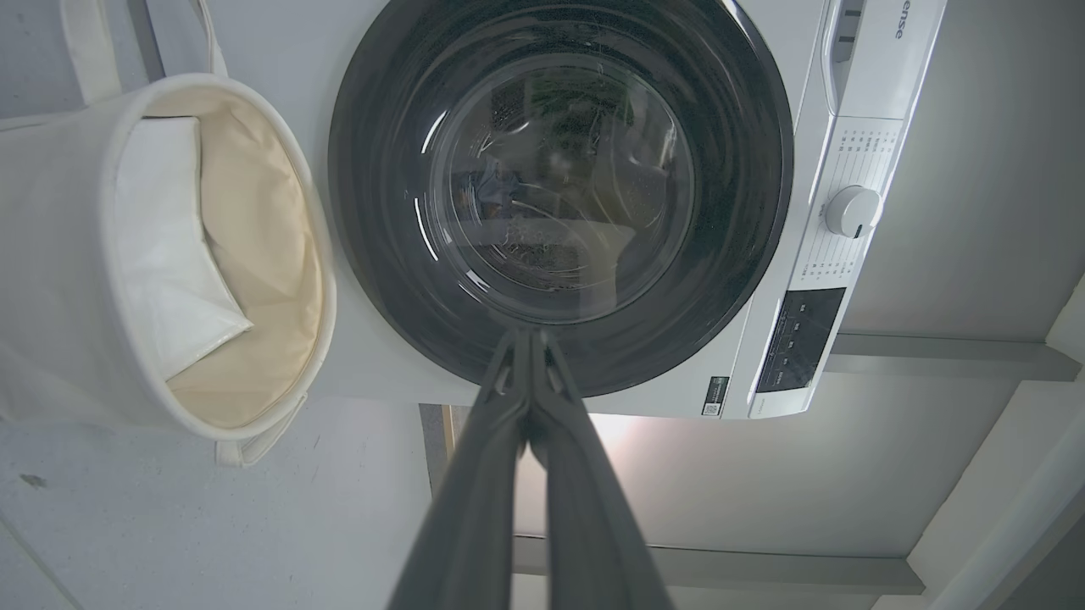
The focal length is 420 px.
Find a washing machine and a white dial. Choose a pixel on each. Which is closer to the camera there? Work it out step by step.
Washing machine: at (612, 159), depth ≈ 47.8 cm
White dial: at (853, 213), depth ≈ 41.9 cm
Comparison: 41.9 < 47.8
Answer: white dial
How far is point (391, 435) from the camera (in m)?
1.242
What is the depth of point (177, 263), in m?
0.449
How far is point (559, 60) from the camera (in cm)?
42.2
